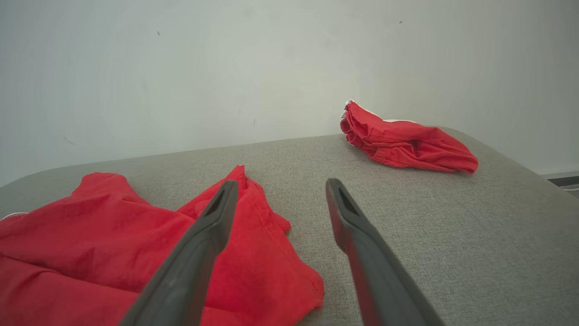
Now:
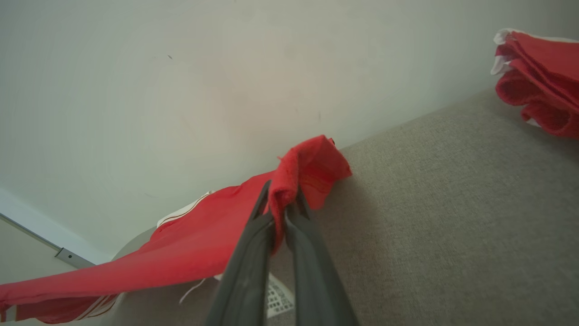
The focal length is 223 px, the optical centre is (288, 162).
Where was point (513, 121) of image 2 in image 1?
[345, 141]
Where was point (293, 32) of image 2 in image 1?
[256, 67]
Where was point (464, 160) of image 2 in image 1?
[319, 150]
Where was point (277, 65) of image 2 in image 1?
[239, 82]
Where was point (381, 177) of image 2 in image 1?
[281, 152]
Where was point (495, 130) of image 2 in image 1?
[337, 143]
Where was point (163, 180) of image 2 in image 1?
[106, 141]
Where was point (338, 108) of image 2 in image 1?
[271, 124]
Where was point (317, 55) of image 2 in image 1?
[266, 86]
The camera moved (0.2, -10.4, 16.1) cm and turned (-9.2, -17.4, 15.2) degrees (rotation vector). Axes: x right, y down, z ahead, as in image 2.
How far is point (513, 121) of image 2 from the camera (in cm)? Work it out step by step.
In image 1: (345, 141)
Lens distortion: too large to triangulate
Depth ≈ 18.5 cm
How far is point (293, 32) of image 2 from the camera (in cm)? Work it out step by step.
In image 1: (256, 67)
Lens distortion: small
Corrected for the turn = (256, 67) rotated by (9.2, 17.4, -15.2) degrees = (293, 27)
Parallax in y = 27 − 32 = -5 px, too small to triangulate
Depth ≈ 34.1 cm
